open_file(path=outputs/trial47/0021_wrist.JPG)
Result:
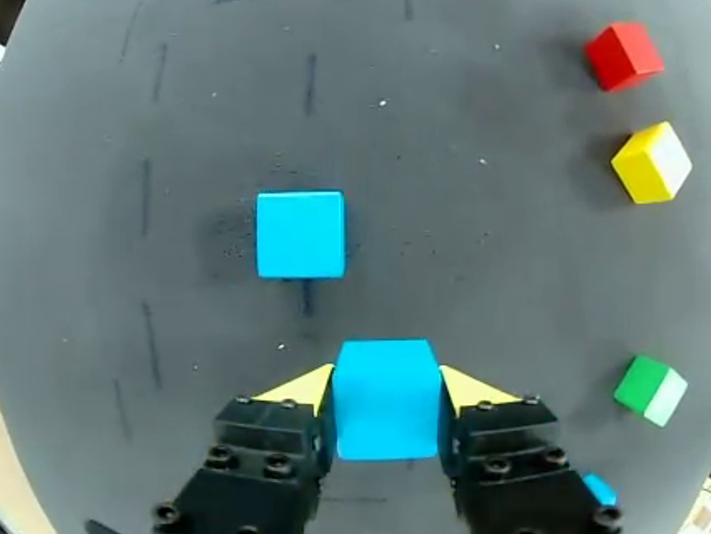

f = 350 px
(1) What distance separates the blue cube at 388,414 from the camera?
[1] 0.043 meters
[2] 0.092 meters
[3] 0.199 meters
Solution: [2]
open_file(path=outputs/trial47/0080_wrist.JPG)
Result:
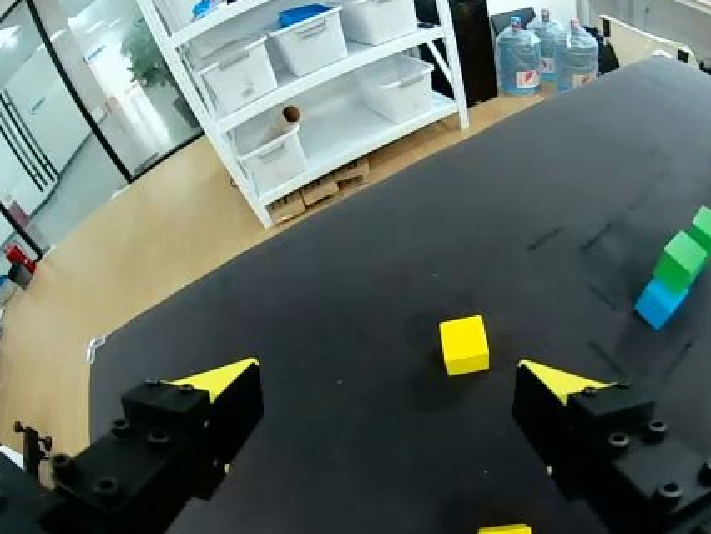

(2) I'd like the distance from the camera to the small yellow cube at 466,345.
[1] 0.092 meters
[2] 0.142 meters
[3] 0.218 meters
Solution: [3]
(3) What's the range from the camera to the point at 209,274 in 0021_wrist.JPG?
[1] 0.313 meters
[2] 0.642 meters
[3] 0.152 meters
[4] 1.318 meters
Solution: [3]
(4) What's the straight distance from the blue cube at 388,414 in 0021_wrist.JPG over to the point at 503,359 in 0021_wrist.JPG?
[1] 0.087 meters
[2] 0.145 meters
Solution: [1]
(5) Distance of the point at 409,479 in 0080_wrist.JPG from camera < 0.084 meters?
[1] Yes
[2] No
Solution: [2]
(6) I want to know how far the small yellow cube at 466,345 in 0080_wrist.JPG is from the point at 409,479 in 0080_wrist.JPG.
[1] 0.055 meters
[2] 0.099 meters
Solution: [2]
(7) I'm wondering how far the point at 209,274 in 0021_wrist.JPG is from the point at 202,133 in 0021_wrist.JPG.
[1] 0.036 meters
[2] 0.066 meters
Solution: [2]
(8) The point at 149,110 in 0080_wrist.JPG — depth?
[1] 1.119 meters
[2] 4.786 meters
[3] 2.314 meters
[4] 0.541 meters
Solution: [3]
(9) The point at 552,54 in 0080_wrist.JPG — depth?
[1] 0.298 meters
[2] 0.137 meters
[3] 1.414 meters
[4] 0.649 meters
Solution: [3]
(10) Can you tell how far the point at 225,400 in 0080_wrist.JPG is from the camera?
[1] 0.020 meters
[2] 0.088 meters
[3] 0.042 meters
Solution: [2]
